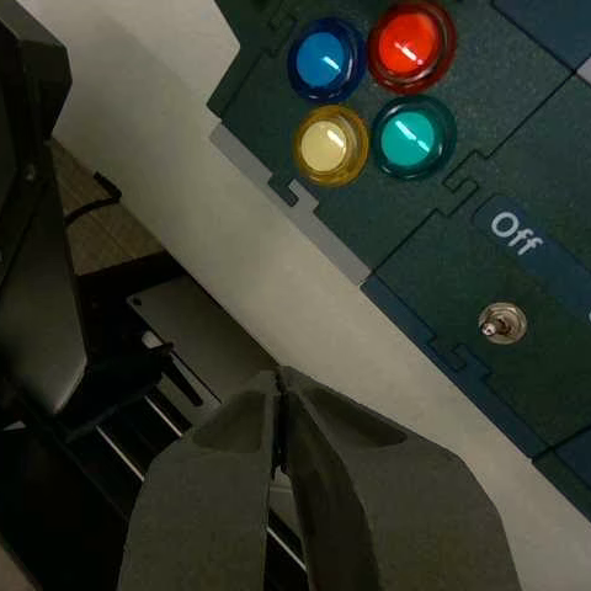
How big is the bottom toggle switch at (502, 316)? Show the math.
Physical size ≈ 1.7 cm
Edge pixels: (502, 302), (502, 344)
Size in pixels = 344 - 302 = 42 px
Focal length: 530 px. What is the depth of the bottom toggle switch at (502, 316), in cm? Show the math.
Distance = focal length · physical size / size in pixels = 530 · 1.7 / 42 = 21.5 cm
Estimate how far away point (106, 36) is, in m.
0.374
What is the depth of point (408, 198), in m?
0.213
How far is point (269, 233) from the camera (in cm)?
34.5
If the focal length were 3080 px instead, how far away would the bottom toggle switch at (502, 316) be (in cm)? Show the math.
Distance = focal length · physical size / size in pixels = 3080 · 1.7 / 42 = 124.7 cm
